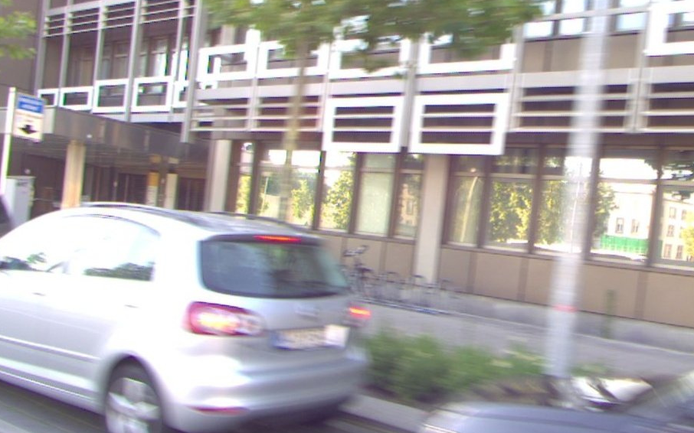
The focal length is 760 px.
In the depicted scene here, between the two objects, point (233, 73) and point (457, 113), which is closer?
point (457, 113)

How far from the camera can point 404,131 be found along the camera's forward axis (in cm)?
1537

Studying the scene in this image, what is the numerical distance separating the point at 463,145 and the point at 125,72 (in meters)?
18.4

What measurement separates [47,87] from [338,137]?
19.1 metres

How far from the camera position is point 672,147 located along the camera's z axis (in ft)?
40.9

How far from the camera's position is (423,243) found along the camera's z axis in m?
16.2

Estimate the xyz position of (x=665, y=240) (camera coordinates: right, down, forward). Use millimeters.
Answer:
(5522, 373, 12473)

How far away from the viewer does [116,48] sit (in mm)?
31671

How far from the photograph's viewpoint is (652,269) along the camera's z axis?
12493mm

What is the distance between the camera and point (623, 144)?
1312 cm

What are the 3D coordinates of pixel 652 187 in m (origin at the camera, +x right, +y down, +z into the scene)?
(5.32, -0.54, 12.64)

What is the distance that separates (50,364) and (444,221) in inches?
433

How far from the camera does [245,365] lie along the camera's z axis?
4.97 meters

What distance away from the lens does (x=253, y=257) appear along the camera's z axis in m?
5.30

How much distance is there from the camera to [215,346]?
193 inches

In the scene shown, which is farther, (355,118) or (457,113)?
(355,118)

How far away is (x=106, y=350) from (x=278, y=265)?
48.1 inches

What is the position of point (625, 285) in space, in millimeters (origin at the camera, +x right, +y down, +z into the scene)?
(4904, 1156, 12738)

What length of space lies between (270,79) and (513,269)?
25.2 feet

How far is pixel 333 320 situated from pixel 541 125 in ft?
33.0

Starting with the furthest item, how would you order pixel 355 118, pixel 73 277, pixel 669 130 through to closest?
pixel 355 118 > pixel 669 130 > pixel 73 277

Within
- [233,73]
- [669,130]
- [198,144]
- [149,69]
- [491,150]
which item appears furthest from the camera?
[149,69]

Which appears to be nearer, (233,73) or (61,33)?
(233,73)
